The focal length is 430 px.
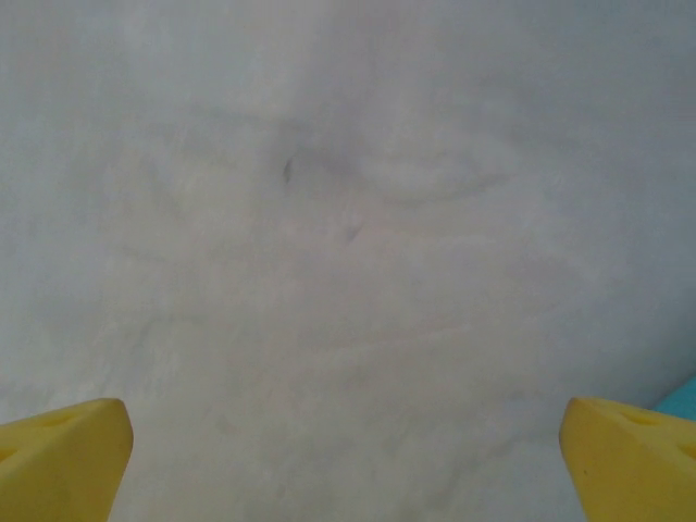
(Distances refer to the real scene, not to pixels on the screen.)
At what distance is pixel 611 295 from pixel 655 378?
0.118ft

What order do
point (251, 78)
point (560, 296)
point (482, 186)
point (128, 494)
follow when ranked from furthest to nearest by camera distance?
point (251, 78) → point (482, 186) → point (560, 296) → point (128, 494)

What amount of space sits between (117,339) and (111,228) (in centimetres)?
4.8

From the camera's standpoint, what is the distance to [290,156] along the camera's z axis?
0.654ft

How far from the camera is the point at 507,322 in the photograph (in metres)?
0.168

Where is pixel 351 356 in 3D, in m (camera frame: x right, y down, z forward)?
(0.004, 0.034, 0.155)

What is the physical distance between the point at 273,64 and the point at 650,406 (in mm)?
233

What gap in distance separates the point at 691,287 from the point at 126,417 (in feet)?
0.733

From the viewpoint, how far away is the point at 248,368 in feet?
0.489

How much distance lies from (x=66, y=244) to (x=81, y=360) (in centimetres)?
4.9

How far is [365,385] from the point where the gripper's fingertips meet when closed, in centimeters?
5.9

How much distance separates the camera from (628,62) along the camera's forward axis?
0.269m

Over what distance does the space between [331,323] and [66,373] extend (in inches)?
3.59

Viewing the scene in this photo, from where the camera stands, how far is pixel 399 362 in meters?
0.156

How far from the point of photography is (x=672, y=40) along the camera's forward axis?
0.286 metres

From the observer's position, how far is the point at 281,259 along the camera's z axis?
0.172 metres

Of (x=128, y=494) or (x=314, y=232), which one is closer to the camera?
(x=128, y=494)

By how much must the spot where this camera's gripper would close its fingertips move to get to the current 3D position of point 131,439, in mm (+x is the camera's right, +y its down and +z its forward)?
(-49, 5, 3)

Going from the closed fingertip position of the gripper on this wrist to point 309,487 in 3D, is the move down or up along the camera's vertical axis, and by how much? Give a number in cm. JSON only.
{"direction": "down", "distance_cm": 3.5}

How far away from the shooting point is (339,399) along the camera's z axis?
0.147m

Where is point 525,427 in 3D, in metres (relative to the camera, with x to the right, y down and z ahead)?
(0.065, 0.058, 0.149)

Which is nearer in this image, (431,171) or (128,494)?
(128,494)

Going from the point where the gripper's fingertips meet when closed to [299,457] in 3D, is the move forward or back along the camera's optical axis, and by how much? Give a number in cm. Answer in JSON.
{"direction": "forward", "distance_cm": 4.4}

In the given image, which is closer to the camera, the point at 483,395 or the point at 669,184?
the point at 483,395

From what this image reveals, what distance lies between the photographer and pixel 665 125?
24.1 cm

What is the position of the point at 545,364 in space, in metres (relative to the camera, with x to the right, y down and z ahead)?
(0.077, 0.039, 0.161)

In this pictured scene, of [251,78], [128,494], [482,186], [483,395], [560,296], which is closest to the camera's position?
[128,494]
